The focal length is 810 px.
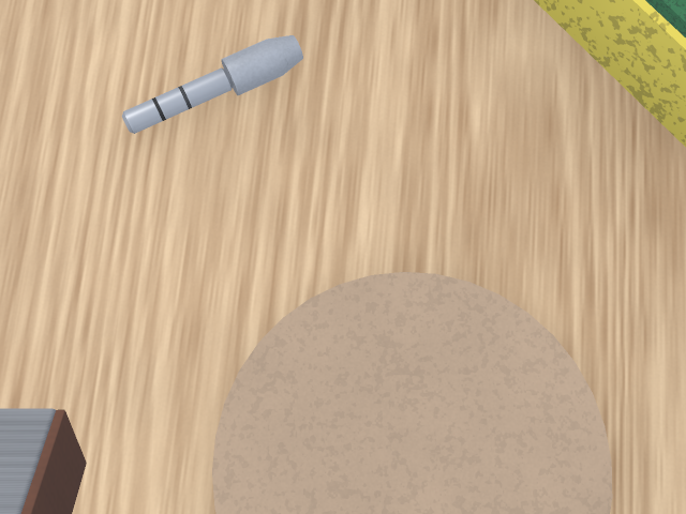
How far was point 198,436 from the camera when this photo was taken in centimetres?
19.8

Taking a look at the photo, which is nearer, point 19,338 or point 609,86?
point 19,338

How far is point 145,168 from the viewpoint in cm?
21.5

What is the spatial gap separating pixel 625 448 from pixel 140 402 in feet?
0.394

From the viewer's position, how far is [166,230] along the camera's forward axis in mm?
211

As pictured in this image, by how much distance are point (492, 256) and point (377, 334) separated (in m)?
0.037

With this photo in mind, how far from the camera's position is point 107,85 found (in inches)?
8.67

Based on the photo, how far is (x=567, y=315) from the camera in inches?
8.20

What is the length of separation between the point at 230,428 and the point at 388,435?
3.8 centimetres

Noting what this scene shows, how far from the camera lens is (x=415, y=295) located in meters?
0.204

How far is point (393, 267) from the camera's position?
210mm

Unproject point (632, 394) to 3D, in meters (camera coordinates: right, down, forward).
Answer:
(0.072, 0.034, 0.204)

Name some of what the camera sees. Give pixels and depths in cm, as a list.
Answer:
- plug (220, 81): 21.2 cm
- coaster (411, 409): 19.7 cm

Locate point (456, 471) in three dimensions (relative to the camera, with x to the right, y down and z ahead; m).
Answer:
(0.027, 0.051, 0.194)

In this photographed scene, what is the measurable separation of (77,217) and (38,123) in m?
0.029

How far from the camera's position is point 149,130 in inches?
8.56
